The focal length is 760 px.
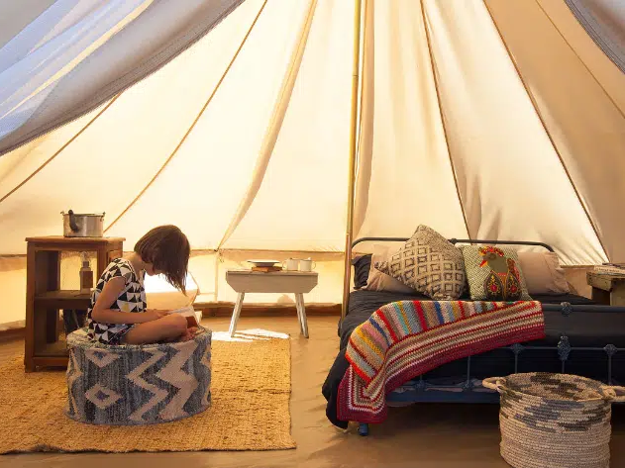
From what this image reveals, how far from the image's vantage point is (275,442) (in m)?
3.03

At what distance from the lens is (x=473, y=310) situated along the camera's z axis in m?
3.22

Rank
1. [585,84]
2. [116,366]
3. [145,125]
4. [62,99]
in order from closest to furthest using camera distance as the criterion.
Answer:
[62,99] → [116,366] → [585,84] → [145,125]

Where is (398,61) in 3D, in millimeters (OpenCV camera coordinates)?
(544, -1087, 4791)

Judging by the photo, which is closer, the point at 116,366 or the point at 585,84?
the point at 116,366

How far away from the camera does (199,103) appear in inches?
197

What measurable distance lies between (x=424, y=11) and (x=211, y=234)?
2.74m

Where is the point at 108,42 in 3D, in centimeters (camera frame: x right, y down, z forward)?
(-55, -52, 208)

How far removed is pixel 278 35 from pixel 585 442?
9.94 feet

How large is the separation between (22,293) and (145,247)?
2.57 m

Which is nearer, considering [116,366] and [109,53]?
[109,53]

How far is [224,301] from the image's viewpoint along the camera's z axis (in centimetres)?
646

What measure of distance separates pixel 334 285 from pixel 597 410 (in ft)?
12.7

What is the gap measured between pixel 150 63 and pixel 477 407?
7.80ft

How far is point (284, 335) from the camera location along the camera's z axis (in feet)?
18.1

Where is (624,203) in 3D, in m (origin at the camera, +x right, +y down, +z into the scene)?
(1.97, -0.19, 4.74)

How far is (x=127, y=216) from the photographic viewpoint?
5767mm

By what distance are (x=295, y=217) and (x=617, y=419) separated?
3.25 metres

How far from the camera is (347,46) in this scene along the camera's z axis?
191 inches

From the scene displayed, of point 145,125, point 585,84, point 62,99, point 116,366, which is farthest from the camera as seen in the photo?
point 145,125

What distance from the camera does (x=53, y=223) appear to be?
5.27 meters

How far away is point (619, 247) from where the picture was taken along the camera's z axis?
5.20m

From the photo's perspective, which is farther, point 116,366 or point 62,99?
point 116,366
